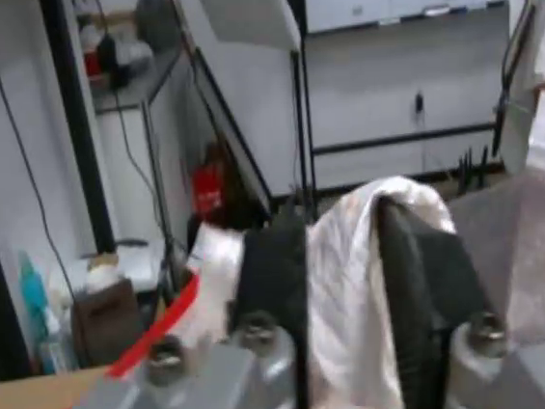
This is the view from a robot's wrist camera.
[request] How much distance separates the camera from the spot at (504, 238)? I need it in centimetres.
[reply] 27.2 cm.
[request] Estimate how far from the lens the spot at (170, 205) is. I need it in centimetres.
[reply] 203.8 cm.
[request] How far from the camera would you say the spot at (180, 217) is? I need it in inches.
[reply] 88.1 in.
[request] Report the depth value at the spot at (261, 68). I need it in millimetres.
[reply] 2853 mm.
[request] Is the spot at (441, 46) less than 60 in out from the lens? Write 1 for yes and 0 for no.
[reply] 0
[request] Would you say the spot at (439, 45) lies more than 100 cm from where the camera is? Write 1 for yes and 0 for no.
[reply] 1
